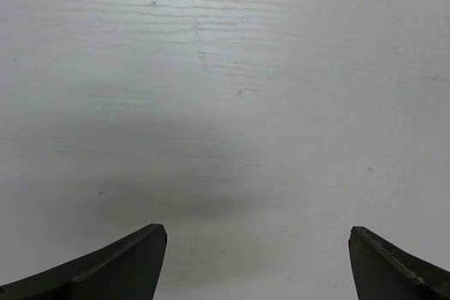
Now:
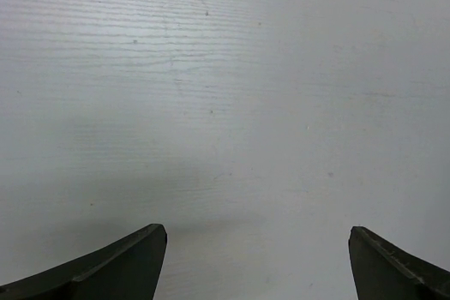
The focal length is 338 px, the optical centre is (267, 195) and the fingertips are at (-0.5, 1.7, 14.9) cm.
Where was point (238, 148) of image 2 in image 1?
[268, 136]
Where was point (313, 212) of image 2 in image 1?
[346, 209]
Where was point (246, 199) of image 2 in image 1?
[272, 192]
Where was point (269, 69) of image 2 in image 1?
[312, 44]
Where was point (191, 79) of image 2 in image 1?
[218, 52]
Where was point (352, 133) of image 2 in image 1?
[401, 123]
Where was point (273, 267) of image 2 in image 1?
[296, 264]
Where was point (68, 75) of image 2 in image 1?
[73, 42]
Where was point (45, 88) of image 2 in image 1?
[47, 58]
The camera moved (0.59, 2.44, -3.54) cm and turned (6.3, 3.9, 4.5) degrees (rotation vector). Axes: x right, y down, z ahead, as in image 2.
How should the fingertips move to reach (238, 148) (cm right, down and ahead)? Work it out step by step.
Same point in image 1: (268, 136)
Lens distortion: small
With the camera's turn undone = (268, 136) rotated by (-6.3, -3.9, -4.5) degrees = (242, 175)
Disparity in y = 175 - 148 = 27 px
Pixels from centre = 175 - 195 = -20 px
Depth = (focal length * move down - pixels from centre * move ahead) / disparity = (338 * 2.44 - (-20) * (-3.54)) / 27 = (824.72 - 70.8) / 27 = 753.92 / 27 = 27.9 cm
Right of the camera = (x - centre x) * depth / focal length = (238 - 267) * 27.9 / 338 = -2.4 cm
Down from the camera = (y - centre y) * depth / focal length = (148 - 195) * 27.9 / 338 = -3.9 cm
Offset = (right, down, depth) - fingertips = (-2.4, -3.9, 27.9) - (-0.5, 1.7, 14.9) = (-1.9, -5.6, 13.0) cm
Between the fingers? no
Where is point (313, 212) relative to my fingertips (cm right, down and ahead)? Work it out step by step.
Same point in image 1: (346, 209)
Lens distortion: small
With the camera's turn undone = (346, 209) rotated by (-6.3, -3.9, -4.5) degrees = (325, 241)
Disparity in y = 241 - 212 = 29 px
Pixels from centre = 241 - 195 = 46 px
Depth = (focal length * move down - pixels from centre * move ahead) / disparity = (338 * 2.44 - 46 * (-3.54)) / 29 = (824.72 - (-162.84)) / 29 = 987.56 / 29 = 34.1 cm
Right of the camera = (x - centre x) * depth / focal length = (313 - 267) * 34.1 / 338 = 4.6 cm
Down from the camera = (y - centre y) * depth / focal length = (212 - 195) * 34.1 / 338 = 1.7 cm
Offset = (right, down, depth) - fingertips = (4.6, 1.7, 34.1) - (-0.5, 1.7, 14.9) = (5.1, 0.0, 19.2) cm
Between the fingers? no
